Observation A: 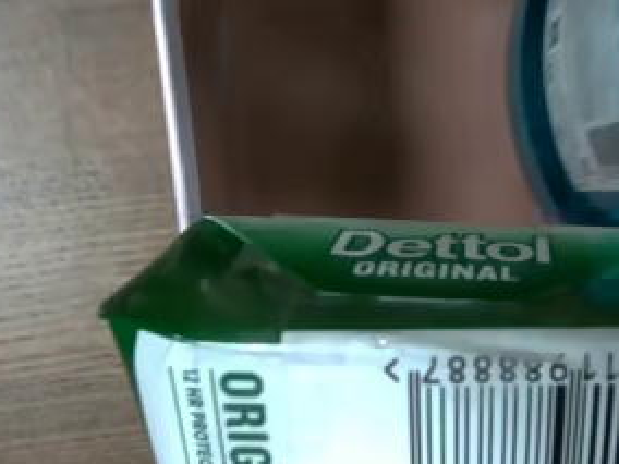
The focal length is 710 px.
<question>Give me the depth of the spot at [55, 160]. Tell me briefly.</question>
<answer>Around 21.8 cm.</answer>
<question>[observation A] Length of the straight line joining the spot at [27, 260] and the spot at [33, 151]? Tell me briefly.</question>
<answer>3.0 cm or so.</answer>
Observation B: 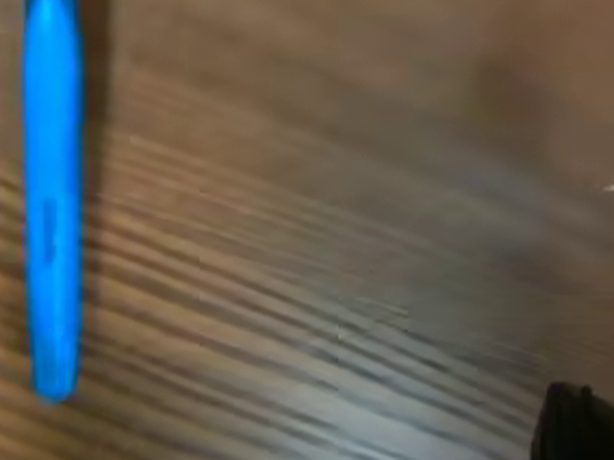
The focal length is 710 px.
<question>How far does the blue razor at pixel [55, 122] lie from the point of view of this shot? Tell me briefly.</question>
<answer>The camera is 12.3 cm from the blue razor at pixel [55, 122].</answer>
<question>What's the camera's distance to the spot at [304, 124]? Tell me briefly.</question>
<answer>Depth: 15.1 cm.</answer>
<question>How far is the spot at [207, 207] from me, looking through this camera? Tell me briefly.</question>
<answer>15.4 cm from the camera.</answer>
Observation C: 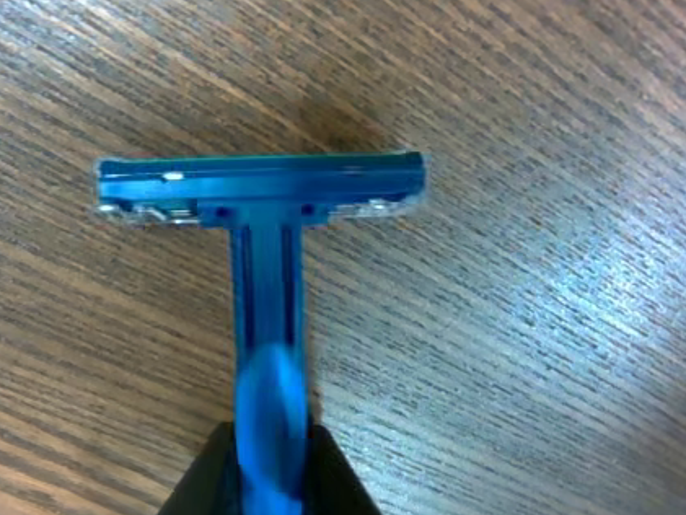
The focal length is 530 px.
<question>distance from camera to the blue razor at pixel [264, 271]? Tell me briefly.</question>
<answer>Its depth is about 6.8 cm.</answer>
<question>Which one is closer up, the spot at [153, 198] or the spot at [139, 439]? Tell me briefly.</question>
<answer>The spot at [153, 198] is the nearer one.</answer>
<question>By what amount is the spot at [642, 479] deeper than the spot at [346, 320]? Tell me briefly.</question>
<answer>The spot at [642, 479] is farther by 3.0 cm.</answer>
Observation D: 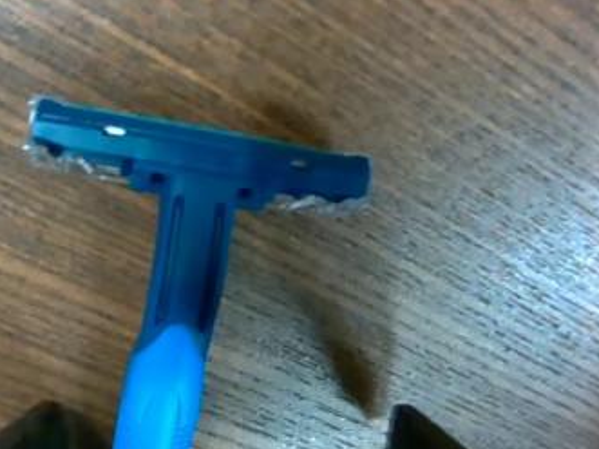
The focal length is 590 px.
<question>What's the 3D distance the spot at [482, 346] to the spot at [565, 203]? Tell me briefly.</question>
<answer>I'd say 2.7 cm.</answer>
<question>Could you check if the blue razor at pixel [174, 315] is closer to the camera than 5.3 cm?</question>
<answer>no</answer>
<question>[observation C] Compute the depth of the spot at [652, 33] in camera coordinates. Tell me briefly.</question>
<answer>It's 7.9 cm away.</answer>
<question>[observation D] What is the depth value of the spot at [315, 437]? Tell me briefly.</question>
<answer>10.4 cm from the camera.</answer>
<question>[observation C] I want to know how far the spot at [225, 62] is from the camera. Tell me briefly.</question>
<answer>Depth: 6.9 cm.</answer>
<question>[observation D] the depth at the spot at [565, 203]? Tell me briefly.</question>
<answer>Somewhere near 9.5 cm.</answer>
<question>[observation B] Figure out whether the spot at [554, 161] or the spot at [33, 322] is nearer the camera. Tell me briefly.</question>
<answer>Pretty sure it's the spot at [33, 322].</answer>
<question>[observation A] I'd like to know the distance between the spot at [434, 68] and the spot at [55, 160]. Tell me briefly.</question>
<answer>10.9 cm</answer>
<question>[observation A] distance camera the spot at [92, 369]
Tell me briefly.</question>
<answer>Looks like 22.0 cm.</answer>
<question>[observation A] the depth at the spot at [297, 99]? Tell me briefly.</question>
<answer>About 21.1 cm from the camera.</answer>
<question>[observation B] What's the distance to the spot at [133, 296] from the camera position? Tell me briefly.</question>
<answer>Roughly 15.9 cm.</answer>
